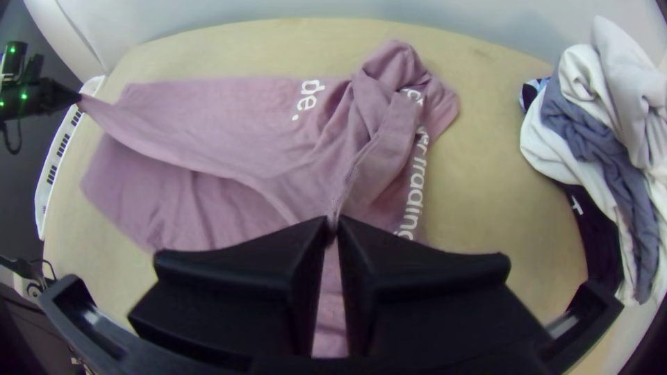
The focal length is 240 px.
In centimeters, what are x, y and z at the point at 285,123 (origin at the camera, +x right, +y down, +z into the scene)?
(-5.3, -3.9, 25.4)

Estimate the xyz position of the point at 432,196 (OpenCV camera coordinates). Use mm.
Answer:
(88, 33, 201)

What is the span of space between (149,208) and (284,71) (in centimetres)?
25.1

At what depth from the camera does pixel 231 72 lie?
0.310 metres

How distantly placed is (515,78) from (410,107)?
0.674ft

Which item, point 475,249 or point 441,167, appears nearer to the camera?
point 475,249

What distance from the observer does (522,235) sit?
16.9 cm

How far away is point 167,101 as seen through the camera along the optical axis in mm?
309

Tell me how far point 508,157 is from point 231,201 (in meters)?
0.292

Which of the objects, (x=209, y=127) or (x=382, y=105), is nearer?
(x=382, y=105)

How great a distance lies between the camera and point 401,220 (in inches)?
6.60

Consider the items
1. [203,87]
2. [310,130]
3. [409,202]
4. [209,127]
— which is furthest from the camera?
[203,87]

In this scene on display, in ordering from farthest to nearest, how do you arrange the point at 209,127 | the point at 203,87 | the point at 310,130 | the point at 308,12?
1. the point at 308,12
2. the point at 203,87
3. the point at 209,127
4. the point at 310,130

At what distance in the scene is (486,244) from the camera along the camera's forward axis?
174mm

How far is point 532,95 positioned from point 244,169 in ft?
1.082

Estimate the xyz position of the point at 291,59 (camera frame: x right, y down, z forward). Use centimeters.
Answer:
(-5.8, -13.6, 30.3)

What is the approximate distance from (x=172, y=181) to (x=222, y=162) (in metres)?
0.078

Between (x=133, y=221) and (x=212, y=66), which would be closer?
(x=133, y=221)

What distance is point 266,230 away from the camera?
0.203 m

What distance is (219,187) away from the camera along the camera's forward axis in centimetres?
22.9

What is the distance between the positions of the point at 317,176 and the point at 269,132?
0.269 feet

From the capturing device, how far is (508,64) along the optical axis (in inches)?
10.31

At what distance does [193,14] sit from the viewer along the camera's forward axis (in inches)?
15.58
